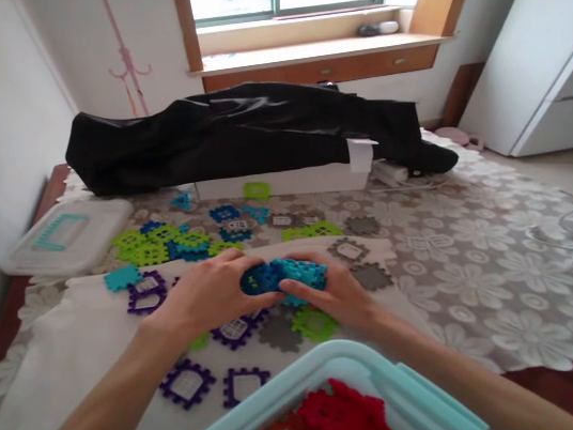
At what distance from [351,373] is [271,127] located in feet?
1.53

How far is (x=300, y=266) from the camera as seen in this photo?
17.35 inches

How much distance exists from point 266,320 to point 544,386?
305 millimetres

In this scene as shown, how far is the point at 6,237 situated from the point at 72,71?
1.18m

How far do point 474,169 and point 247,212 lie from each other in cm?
52.3

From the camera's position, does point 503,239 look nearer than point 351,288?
No

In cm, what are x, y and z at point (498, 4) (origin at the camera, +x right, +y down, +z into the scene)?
(117.2, -157.5, 205.0)

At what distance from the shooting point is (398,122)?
0.67 metres

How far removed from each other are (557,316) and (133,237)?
2.082 ft

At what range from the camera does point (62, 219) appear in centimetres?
62.1

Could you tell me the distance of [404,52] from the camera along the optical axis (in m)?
2.08

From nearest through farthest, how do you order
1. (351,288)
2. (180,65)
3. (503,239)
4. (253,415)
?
(253,415) → (351,288) → (503,239) → (180,65)

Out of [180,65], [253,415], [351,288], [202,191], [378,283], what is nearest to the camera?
[253,415]

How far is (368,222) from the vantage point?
0.64 meters

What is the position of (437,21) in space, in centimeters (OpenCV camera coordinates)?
(88.5, -153.1, 212.5)

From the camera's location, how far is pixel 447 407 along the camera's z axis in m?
0.28

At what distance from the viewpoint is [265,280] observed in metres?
0.43

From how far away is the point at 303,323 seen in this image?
0.46 meters

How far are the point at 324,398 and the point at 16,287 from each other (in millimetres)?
503

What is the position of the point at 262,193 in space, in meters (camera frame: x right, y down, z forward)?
(-0.051, -0.058, 0.700)

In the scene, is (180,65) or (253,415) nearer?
(253,415)

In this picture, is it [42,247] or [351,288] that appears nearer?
[351,288]

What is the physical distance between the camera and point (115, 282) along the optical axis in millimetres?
478
